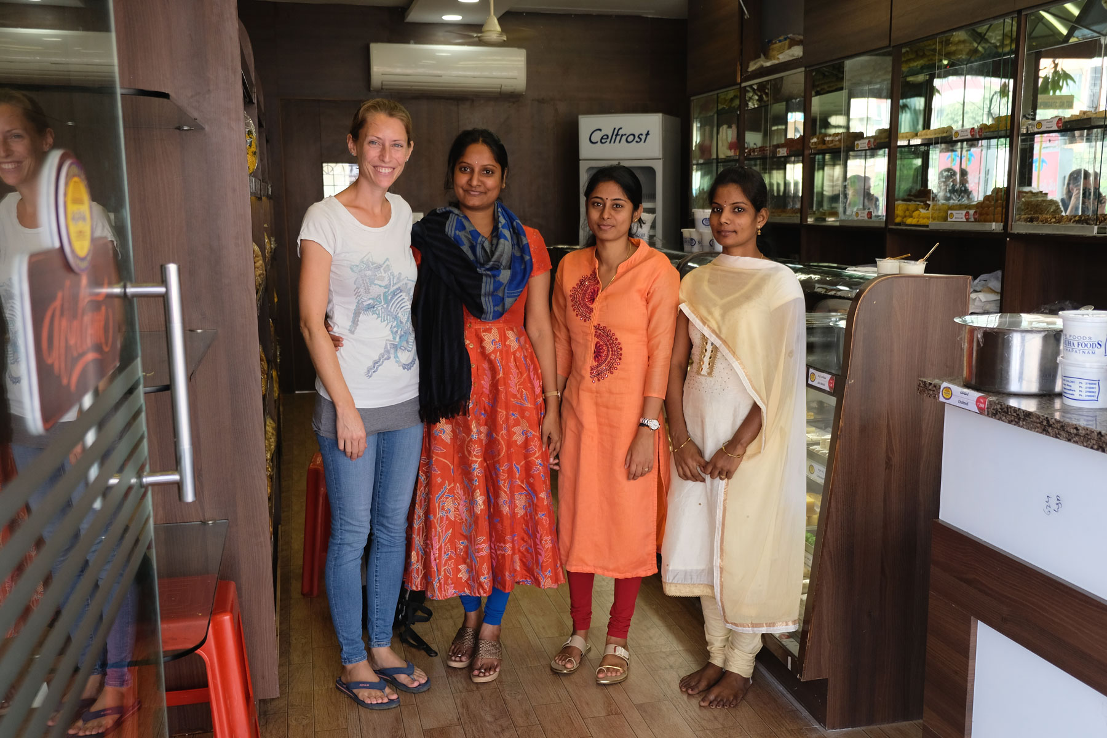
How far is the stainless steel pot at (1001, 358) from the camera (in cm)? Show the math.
Opposite edges: (954, 321), (1062, 321)
True size: about 19.8 cm
Size in pixels = 1062 - 954 = 108 px
Focal length: about 910 px
Distance from the camera = focal length * true size / size in pixels = 910 * 19.8 / 108 = 166.8 cm
